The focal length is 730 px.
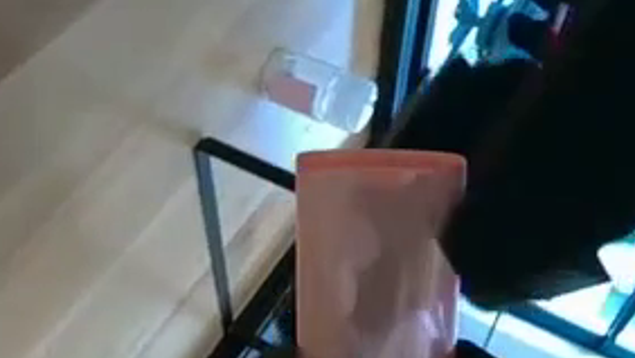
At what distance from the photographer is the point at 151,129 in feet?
1.139

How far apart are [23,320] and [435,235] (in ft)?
0.842

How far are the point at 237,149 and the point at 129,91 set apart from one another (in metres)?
0.091

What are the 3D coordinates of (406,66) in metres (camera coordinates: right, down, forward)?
(0.075, -0.094, 0.632)

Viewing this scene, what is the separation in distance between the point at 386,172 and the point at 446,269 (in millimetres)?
17

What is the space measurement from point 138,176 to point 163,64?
0.056 meters

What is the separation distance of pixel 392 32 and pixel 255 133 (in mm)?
189

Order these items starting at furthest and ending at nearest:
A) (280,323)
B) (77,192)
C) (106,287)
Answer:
(280,323)
(106,287)
(77,192)

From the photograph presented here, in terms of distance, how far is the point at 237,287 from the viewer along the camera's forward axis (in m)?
0.530

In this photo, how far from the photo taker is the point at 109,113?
0.313m

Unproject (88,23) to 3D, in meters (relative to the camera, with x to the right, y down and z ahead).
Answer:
(-0.086, -0.058, 0.281)

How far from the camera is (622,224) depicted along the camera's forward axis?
0.096 m

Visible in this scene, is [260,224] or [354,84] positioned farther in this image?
[260,224]

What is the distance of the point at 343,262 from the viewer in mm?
104

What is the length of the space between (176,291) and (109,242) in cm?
9.9

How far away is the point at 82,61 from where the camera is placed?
285mm

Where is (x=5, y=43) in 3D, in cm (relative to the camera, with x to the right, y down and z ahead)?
(-10.4, -4.5, 24.7)

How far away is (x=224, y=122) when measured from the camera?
412mm

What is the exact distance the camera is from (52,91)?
276 mm

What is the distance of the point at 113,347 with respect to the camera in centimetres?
39.3

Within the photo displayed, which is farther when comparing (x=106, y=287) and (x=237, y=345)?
(x=237, y=345)

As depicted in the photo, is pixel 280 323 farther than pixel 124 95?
Yes

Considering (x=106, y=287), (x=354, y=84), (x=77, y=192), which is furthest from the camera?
(x=354, y=84)
